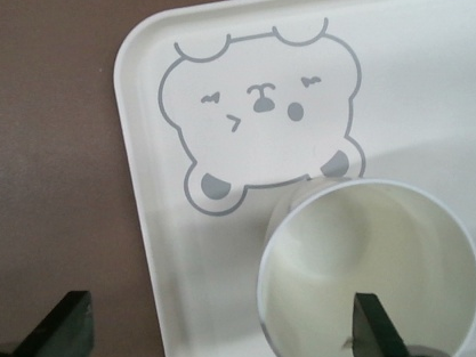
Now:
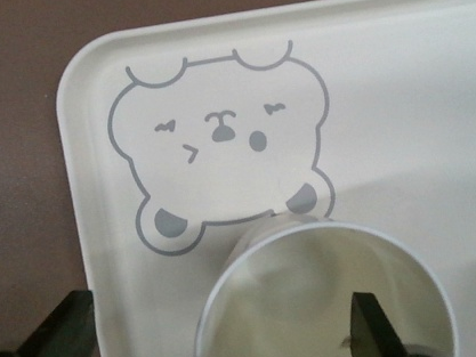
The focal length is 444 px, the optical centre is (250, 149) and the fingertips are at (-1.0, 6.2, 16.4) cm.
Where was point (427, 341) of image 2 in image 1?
[453, 291]
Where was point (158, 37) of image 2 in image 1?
[203, 15]
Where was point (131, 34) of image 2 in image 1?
[179, 13]
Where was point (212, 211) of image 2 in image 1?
[254, 175]
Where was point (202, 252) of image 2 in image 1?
[244, 212]
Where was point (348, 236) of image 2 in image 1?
[381, 193]
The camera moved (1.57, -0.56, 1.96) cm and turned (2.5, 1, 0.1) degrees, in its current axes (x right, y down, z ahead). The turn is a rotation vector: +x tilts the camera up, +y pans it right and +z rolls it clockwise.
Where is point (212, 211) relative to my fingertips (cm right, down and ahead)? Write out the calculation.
In image 1: (254, 175)
Lens distortion: small
Corrected for the turn = (254, 175) rotated by (-2.5, -1, -0.1) degrees = (246, 195)
Disparity in x = 246 − 212 = 34 px
Pixels from centre = 246 − 250 = -4 px
Depth = (focal length × move right − pixels from centre × move ahead) ÷ disparity = (444 × 1.57 − (-4) × 1.96) ÷ 34 = (697.08 − (-7.84)) ÷ 34 = 704.92 ÷ 34 = 20.7 cm
Right of the camera = (x − centre x) × depth ÷ focal length = (212 − 250) × 20.7 ÷ 444 = -1.8 cm
Down from the camera = (y − centre y) × depth ÷ focal length = (211 − 149) × 20.7 ÷ 444 = 2.9 cm
From the fingertips = (right, down, depth) − fingertips = (-1.8, 2.9, 20.7) − (-1.0, 6.2, 16.4) = (-0.8, -3.3, 4.3) cm
Between the fingers? no
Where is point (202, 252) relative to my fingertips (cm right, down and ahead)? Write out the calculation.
In image 1: (244, 212)
Lens distortion: small
Corrected for the turn = (244, 212) rotated by (-2.5, -1, -0.1) degrees = (236, 232)
Disparity in x = 236 − 202 = 34 px
Pixels from centre = 236 − 250 = -14 px
Depth = (focal length × move right − pixels from centre × move ahead) ÷ disparity = (444 × 1.57 − (-14) × 1.96) ÷ 34 = (697.08 − (-27.44)) ÷ 34 = 724.52 ÷ 34 = 21.3 cm
Right of the camera = (x − centre x) × depth ÷ focal length = (202 − 250) × 21.3 ÷ 444 = -2.3 cm
Down from the camera = (y − centre y) × depth ÷ focal length = (252 − 149) × 21.3 ÷ 444 = 4.9 cm
From the fingertips = (right, down, depth) − fingertips = (-2.3, 4.9, 21.3) − (-1.0, 6.2, 16.4) = (-1.3, -1.3, 4.9) cm
Between the fingers? no
